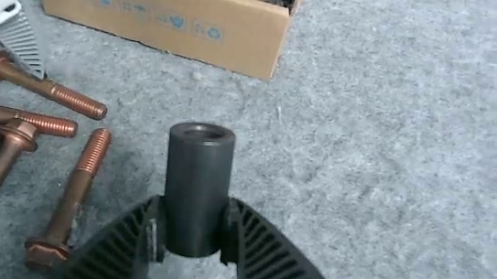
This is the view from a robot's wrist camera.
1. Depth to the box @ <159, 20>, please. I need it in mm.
about 235 mm
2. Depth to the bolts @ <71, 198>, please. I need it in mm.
about 186 mm
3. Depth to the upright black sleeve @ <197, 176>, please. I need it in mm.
about 118 mm
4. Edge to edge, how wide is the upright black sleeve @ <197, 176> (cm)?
about 1.9 cm
